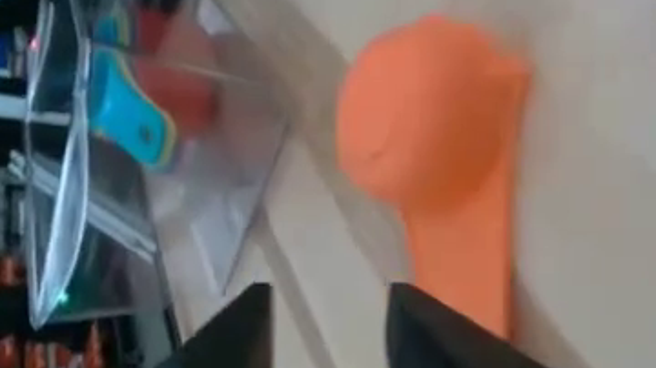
Input: which one closer to camera, the spot at <350, 101> or the spot at <310, 286>?
A) the spot at <350, 101> B) the spot at <310, 286>
Output: A
Input: I'm wondering how far the spot at <310, 286> is from the spot at <551, 62>.
A) 5 centimeters B) 14 centimeters C) 8 centimeters D) 23 centimeters
Output: B
Input: Does the spot at <270, 254> appear closer to the camera than the spot at <445, 359> in this picture?
A) Yes B) No
Output: B
Input: The spot at <551, 62> vs the spot at <139, 113>: is the first one nearer the camera?
A) No B) Yes
Output: B
Input: Camera-to-spot at <534, 350> range?
A) 2 centimeters B) 16 centimeters C) 4 centimeters D) 8 centimeters
Output: B
Input: what's the real distance the spot at <139, 113> to the spot at <350, 101>
A) 24 centimeters B) 15 centimeters C) 40 centimeters D) 9 centimeters
Output: B
